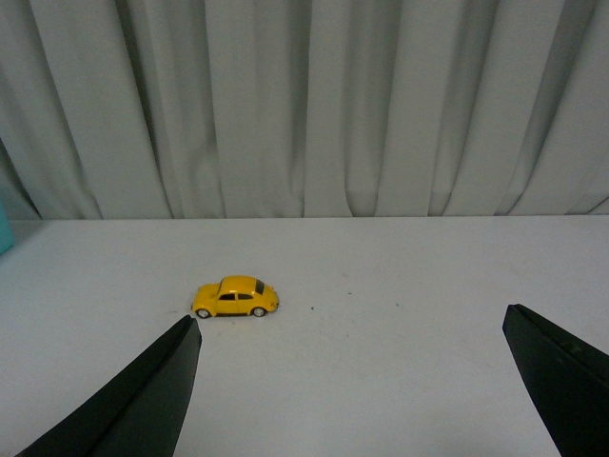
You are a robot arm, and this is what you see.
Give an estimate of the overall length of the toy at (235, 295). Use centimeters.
9.6 cm.
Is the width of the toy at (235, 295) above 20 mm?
Yes.
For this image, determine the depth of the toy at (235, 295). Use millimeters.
433 mm.
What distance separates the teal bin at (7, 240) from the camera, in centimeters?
59.8 cm.
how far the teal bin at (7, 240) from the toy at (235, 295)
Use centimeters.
43.2 cm.
